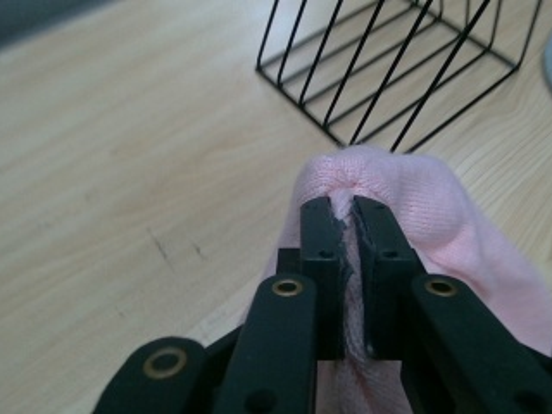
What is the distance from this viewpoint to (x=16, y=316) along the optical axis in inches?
10.08

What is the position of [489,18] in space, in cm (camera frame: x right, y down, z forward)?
(22.1, -19.6, 36.9)

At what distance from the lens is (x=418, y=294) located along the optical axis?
67 millimetres

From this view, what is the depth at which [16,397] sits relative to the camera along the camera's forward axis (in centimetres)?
23.3

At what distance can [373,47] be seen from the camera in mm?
356

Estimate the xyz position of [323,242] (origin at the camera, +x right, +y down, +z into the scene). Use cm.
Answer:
(1.1, 0.8, 8.4)

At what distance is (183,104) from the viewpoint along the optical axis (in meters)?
0.336

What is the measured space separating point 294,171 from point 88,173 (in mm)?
162

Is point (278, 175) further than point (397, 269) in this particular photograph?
Yes

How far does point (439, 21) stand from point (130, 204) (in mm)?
343

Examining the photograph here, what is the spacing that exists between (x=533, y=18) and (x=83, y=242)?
0.449m

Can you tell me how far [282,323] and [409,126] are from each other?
0.916ft

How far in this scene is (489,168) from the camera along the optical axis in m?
0.284

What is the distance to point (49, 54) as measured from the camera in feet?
1.237

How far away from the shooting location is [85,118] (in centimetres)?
33.5

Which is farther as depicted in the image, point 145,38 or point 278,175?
point 145,38

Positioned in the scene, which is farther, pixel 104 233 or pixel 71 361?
pixel 104 233
